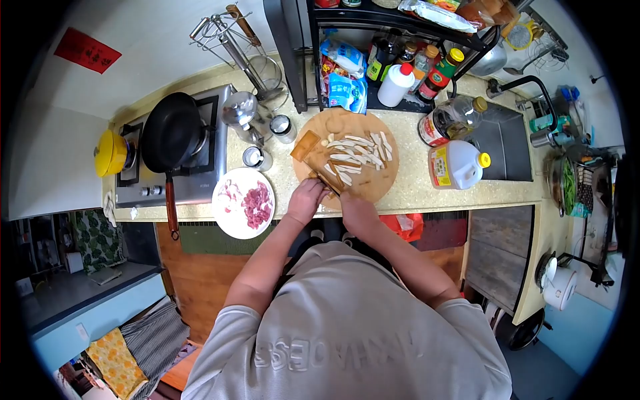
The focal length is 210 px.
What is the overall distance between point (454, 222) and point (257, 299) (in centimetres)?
168.5

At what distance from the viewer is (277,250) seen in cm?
47.4

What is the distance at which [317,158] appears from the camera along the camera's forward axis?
2.012 ft

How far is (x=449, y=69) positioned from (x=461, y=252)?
165.1 cm

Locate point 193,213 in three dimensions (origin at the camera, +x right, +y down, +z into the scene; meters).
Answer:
(-0.468, 0.025, 0.673)

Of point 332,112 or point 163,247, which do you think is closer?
point 332,112

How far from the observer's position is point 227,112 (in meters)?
0.460

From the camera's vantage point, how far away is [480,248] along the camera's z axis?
119.6 centimetres

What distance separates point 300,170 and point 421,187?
0.402m

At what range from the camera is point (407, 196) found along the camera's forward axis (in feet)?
2.045

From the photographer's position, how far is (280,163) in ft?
2.114

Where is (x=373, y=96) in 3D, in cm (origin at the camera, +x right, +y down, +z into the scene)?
(17.9, -35.5, 57.7)

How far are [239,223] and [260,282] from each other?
28.9 cm

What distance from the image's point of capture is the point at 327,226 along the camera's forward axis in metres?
1.438

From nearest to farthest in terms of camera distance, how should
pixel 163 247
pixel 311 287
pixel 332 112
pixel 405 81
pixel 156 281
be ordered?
pixel 311 287
pixel 405 81
pixel 332 112
pixel 156 281
pixel 163 247

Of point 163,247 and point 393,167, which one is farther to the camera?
point 163,247

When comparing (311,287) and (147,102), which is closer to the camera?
(311,287)

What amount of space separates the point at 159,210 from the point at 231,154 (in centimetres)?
44.0

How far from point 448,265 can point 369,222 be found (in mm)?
1561

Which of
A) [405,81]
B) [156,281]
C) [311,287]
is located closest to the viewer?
[311,287]

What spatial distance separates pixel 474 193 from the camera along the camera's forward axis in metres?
0.613

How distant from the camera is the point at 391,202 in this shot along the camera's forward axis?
0.629 m

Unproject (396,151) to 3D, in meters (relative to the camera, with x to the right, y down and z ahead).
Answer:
(0.245, -0.172, 0.597)
